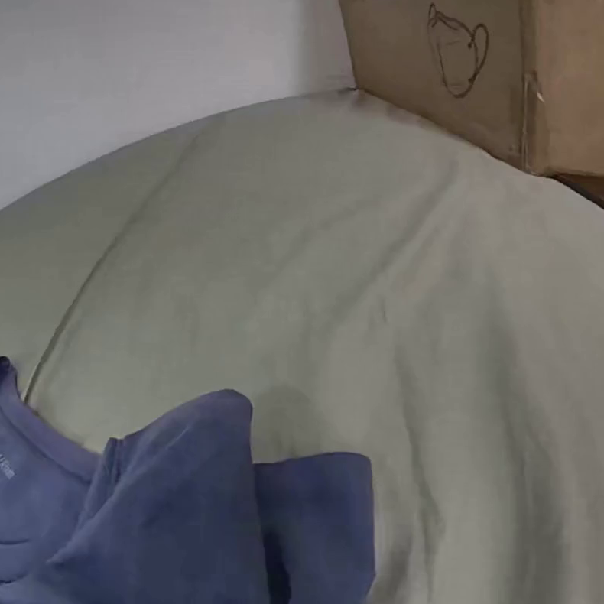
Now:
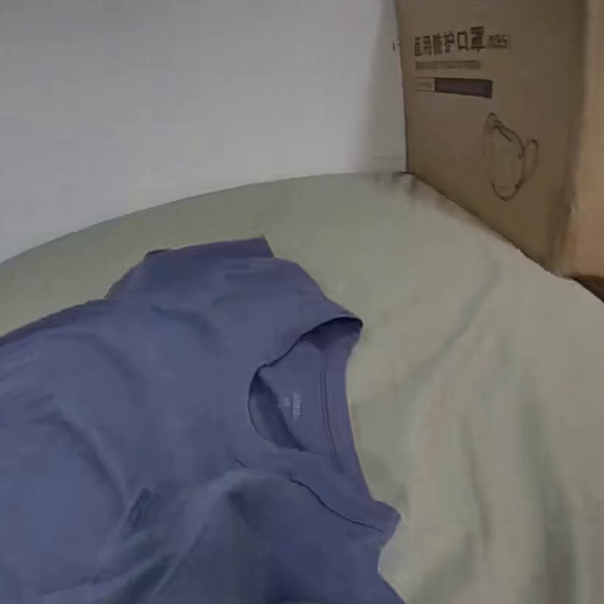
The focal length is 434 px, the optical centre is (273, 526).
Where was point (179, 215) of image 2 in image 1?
[104, 168]
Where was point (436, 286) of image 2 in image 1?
[377, 193]
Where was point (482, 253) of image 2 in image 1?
[436, 154]
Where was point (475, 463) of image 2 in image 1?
[420, 414]
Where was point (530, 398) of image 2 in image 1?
[500, 316]
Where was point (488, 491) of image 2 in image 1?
[438, 454]
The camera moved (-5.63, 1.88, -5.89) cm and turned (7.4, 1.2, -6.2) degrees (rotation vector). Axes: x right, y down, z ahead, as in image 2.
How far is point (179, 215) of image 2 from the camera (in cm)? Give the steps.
Match in image 1: (104, 168)
Lens distortion: too large to triangulate
Depth by eye ≈ 63.9 cm
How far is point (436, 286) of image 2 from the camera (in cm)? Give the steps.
Match in image 1: (377, 193)
Lens distortion: too large to triangulate
Depth by eye ≈ 35.5 cm
